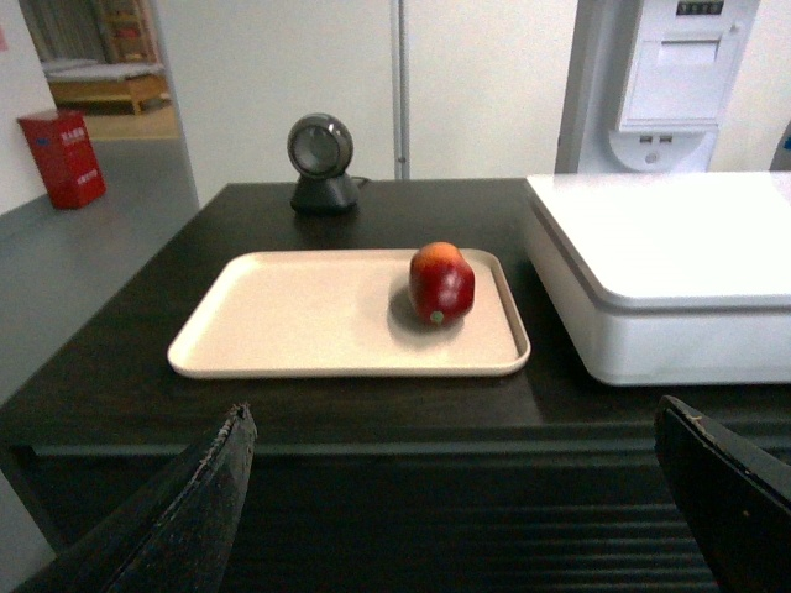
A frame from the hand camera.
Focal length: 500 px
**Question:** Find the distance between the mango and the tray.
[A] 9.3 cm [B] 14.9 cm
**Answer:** B

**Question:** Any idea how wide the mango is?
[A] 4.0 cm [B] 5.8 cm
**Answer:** B

